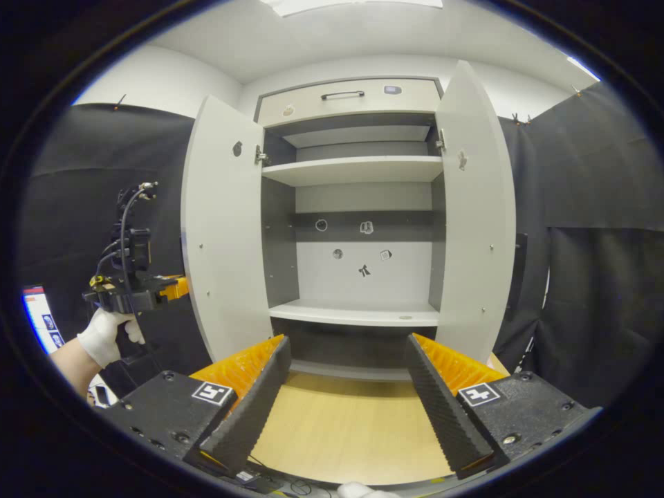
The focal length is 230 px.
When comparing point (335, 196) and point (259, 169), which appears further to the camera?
point (335, 196)

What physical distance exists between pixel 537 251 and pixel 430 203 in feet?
2.454

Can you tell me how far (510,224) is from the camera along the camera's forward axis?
20.1cm

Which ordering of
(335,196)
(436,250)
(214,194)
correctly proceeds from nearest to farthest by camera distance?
(214,194) < (436,250) < (335,196)

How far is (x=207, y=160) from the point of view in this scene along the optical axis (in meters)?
0.355

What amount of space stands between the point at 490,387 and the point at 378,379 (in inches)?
25.50

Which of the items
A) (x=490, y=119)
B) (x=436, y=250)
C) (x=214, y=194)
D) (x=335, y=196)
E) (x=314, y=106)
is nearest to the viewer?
(x=490, y=119)

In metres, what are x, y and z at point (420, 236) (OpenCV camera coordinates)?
(0.332, -0.053, 0.783)

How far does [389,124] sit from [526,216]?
0.909m

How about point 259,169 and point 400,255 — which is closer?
point 259,169

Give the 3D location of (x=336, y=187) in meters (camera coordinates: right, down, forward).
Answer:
(0.015, -0.264, 0.816)

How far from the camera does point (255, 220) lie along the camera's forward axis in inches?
21.71

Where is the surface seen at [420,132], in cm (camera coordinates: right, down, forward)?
(27.7, -42.9, 58.2)

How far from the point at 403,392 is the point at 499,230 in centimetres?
72.1

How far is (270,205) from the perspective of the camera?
0.649 m

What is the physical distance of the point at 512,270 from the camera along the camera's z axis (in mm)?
206

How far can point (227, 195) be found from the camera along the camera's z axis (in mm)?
435

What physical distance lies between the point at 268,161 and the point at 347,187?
0.336 meters

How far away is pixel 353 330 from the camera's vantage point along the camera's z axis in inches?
32.61

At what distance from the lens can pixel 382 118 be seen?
1.635 ft

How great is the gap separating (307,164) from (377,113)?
0.244 m

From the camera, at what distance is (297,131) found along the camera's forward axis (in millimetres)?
591
